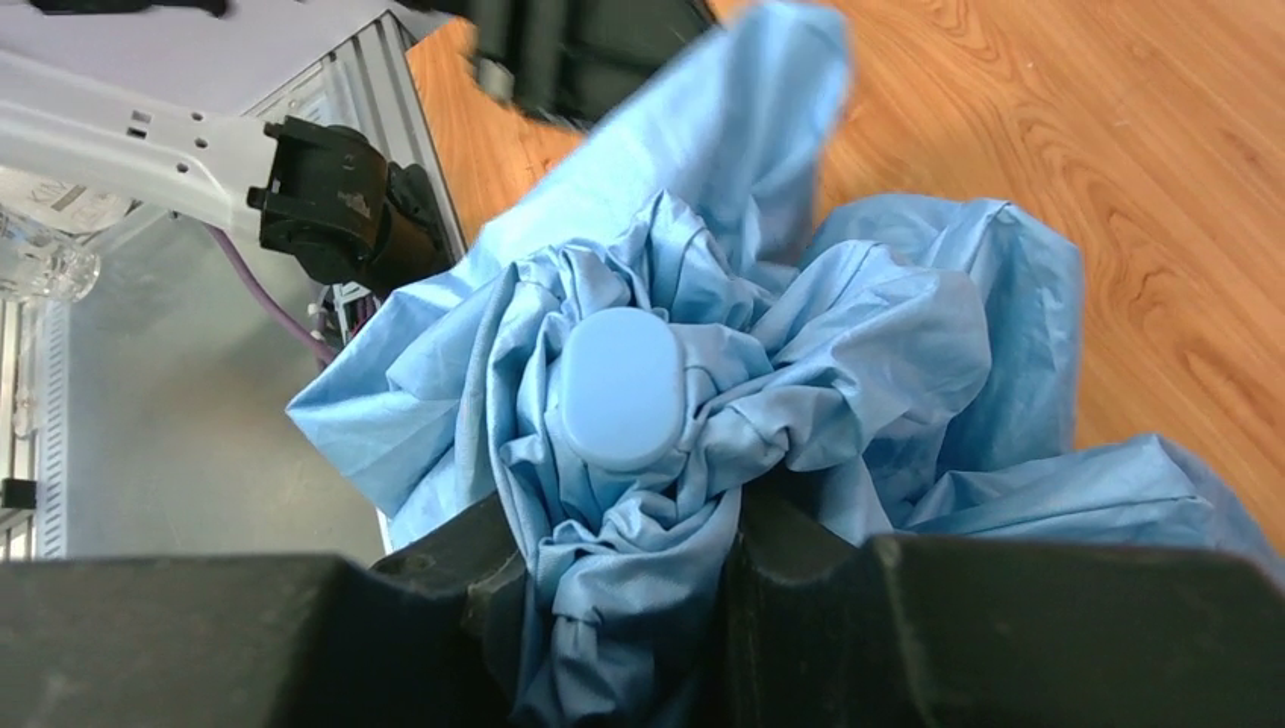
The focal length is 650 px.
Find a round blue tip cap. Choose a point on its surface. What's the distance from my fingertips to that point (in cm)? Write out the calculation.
Where the fingertips would meet: pixel (609, 439), depth ≈ 14.9 cm
Round blue tip cap: pixel (622, 357), depth ≈ 9.6 cm
Forward = object depth - fingertip depth = 9.6 - 14.9 = -5.3 cm
Right of the fingertips ≈ 0.4 cm
Down from the fingertips ≈ -1.8 cm
Distance = √(forward² + right² + down²) = √((-5.3)² + 0.4² + (-1.8)²) = 5.6 cm
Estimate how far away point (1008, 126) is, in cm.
39.2
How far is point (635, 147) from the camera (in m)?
0.162
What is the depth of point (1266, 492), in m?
0.299
